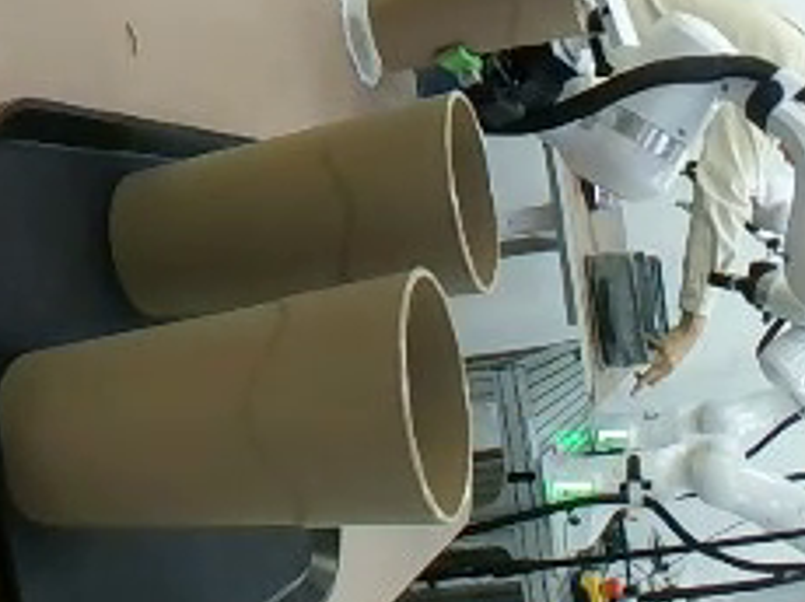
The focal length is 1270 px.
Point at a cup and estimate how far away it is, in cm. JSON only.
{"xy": [309, 407], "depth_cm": 38.4}
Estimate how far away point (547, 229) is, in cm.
260.1
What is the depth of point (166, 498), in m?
0.414
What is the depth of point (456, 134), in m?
0.501
